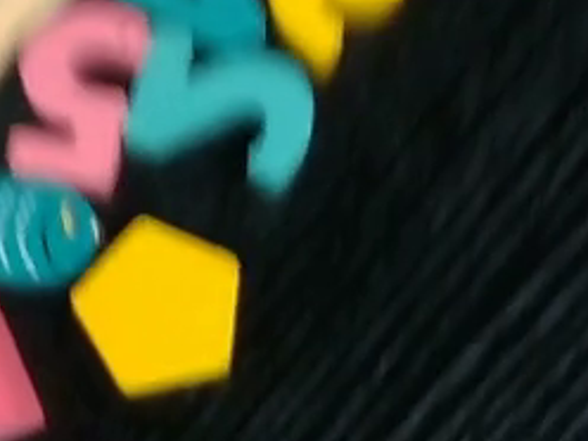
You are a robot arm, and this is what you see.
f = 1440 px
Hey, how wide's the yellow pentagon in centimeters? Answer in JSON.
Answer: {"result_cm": 3.4}
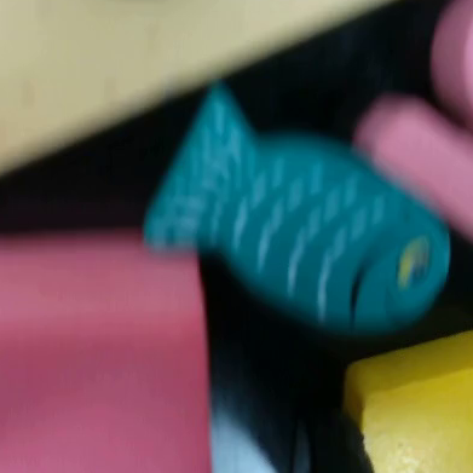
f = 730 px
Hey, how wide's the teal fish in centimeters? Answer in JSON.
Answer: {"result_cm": 2.4}
